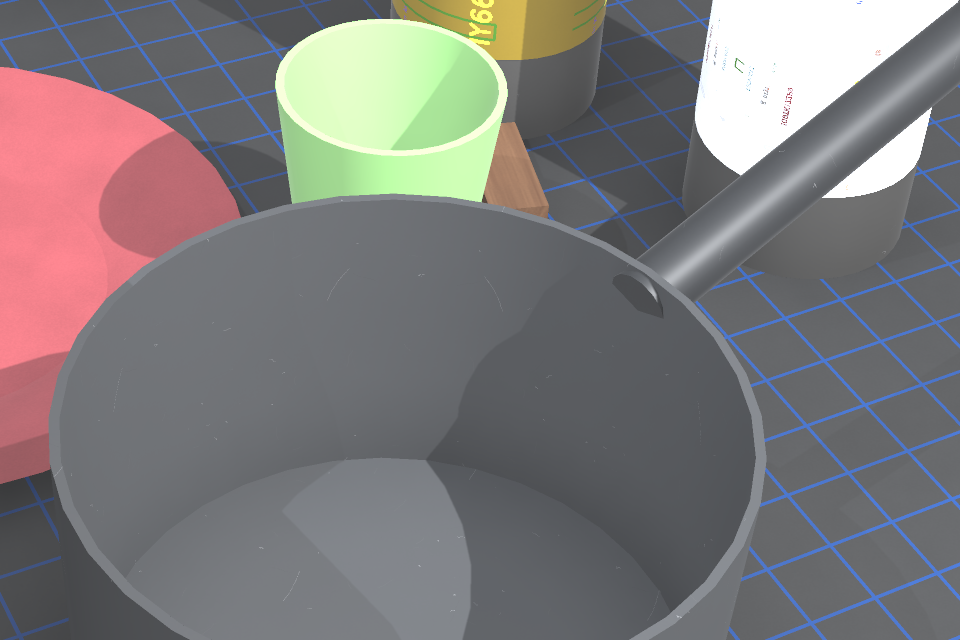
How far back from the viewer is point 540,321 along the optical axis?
0.728 meters

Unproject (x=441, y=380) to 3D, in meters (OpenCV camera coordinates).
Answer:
(-0.013, 0.020, 0.756)

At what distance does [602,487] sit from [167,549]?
0.144 meters

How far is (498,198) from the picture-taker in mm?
876

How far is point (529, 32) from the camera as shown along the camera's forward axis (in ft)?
2.922

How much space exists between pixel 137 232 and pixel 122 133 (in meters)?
0.055

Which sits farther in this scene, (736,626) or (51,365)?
(51,365)

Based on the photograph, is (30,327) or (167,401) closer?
(167,401)

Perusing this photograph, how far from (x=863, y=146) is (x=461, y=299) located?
0.453ft

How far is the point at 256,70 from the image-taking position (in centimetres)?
95.0

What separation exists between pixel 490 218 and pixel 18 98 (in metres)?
0.273

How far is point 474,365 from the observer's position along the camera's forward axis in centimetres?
74.9

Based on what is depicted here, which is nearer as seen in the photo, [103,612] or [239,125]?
[103,612]

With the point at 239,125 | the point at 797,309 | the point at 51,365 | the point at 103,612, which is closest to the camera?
the point at 103,612

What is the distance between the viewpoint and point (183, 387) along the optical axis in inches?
28.20

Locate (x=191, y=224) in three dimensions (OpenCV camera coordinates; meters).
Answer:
(-0.108, -0.036, 0.851)

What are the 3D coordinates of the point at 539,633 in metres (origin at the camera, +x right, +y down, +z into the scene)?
(0.019, 0.100, 0.725)

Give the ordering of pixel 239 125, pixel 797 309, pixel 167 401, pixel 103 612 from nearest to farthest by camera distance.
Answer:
pixel 103 612 < pixel 167 401 < pixel 797 309 < pixel 239 125

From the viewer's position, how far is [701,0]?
1.012 meters

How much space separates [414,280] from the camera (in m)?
0.729

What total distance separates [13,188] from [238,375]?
188mm

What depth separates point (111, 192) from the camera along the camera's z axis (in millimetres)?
869

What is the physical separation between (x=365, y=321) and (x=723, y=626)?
173mm
